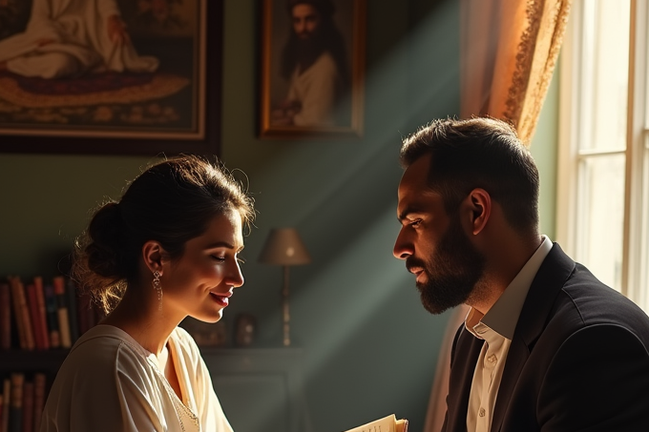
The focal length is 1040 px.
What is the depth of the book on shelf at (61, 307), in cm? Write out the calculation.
Opposite edges: (58, 276), (66, 347)
Actual size: about 32.4 cm
Apparent size = sqrt((66 - 58)^2 + (347 - 276)^2) = 71 px
Distance from the camera = focal length * actual size / apparent size = 1040 * 32.4 / 71 = 474.6 cm
